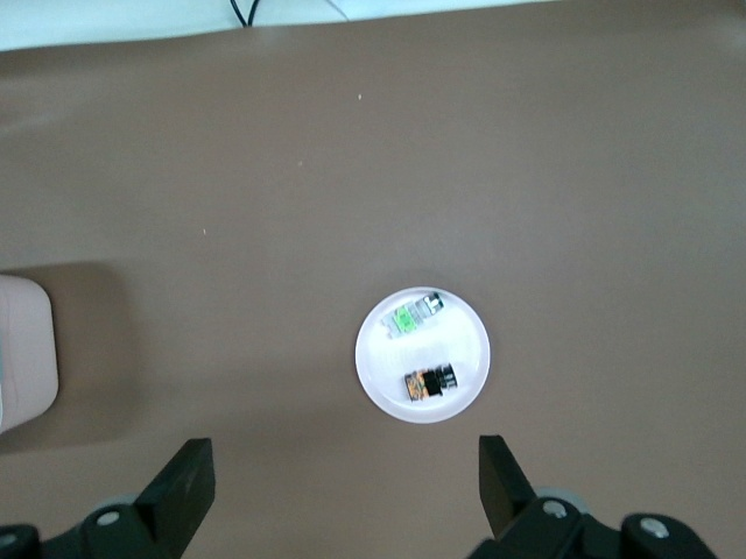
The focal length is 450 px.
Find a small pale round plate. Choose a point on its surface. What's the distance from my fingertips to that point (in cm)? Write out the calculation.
Where the fingertips would meet: at (345, 445), depth: about 16.4 cm
Small pale round plate: at (451, 337), depth: about 63.3 cm
Ahead = object depth - fingertip depth = 63.3 - 16.4 = 46.9 cm
Right of the fingertips: about 11.7 cm
Down from the fingertips: about 1.9 cm
Straight-line distance = sqrt(ahead^2 + right^2 + down^2) = sqrt(46.9^2 + 11.7^2 + 1.9^2) = 48.4 cm
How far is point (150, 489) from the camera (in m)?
0.117
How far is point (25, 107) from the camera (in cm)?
65.2
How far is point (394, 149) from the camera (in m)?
0.645
